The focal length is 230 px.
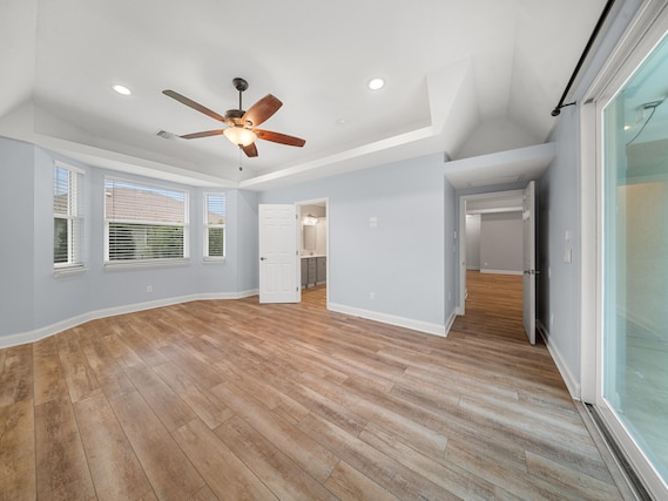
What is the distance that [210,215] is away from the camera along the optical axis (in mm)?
4950

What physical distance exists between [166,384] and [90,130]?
384 centimetres

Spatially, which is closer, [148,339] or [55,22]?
[55,22]

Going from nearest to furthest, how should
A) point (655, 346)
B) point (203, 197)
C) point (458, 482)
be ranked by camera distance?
point (458, 482), point (655, 346), point (203, 197)

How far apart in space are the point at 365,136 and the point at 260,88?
70.6 inches

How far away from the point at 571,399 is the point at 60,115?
6.26m

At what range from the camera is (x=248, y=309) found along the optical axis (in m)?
4.29

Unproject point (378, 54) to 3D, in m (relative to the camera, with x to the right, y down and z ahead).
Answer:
(0.39, -1.77, 2.13)

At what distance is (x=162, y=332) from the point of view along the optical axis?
3085mm

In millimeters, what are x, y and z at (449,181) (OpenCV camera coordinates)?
(1614, -985, 3396)

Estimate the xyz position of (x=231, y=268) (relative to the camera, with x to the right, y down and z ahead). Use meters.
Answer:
(-2.30, 0.39, 5.08)

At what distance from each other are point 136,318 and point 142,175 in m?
2.47

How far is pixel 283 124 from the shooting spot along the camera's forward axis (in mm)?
3303

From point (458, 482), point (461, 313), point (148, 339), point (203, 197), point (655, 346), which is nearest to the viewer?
point (458, 482)

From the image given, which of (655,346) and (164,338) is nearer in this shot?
(655,346)

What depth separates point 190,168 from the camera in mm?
4471

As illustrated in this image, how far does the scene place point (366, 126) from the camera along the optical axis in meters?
3.41

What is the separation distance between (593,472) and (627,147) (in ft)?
6.46

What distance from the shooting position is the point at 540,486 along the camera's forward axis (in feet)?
3.95

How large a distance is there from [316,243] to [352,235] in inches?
139

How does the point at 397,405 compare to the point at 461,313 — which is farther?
the point at 461,313

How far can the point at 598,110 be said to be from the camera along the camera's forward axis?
5.95 feet

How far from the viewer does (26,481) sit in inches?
43.7
